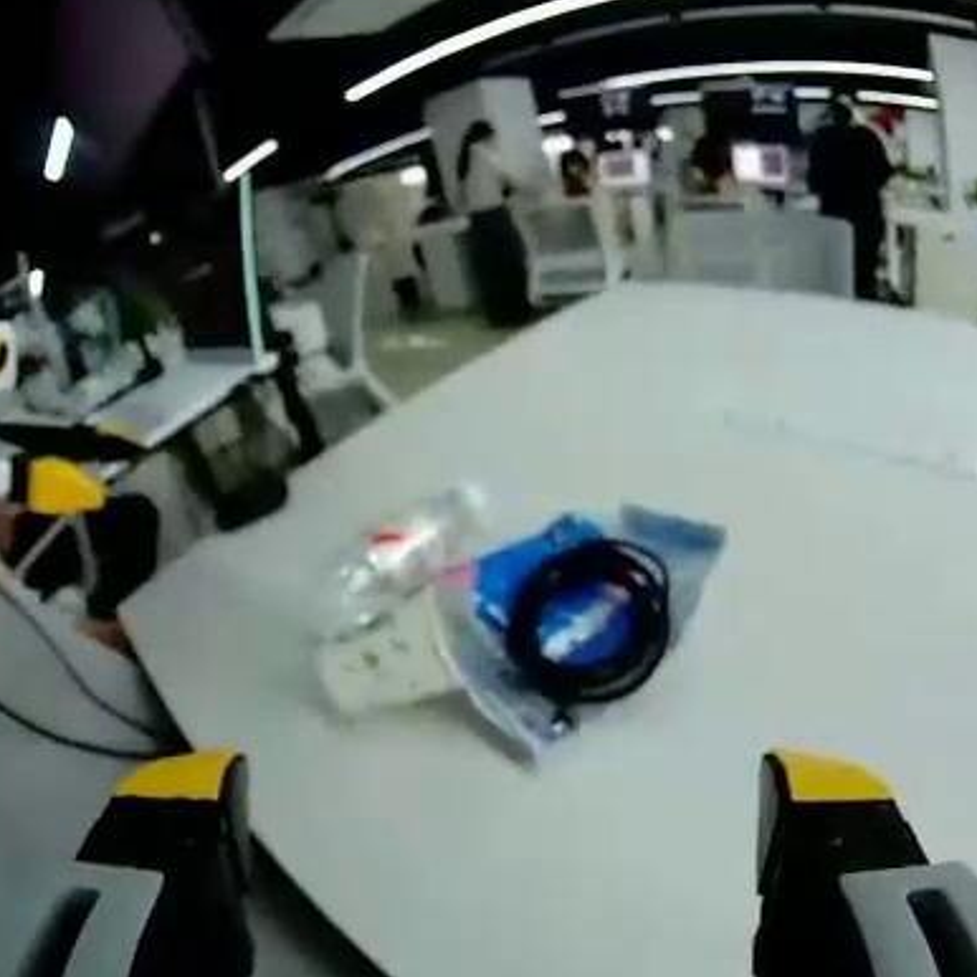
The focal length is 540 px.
Find the distance between the paper cup and the camera. Use m. Digits only. 0.301
Find the true width of the paper cup. Use m. Digits only. 0.049
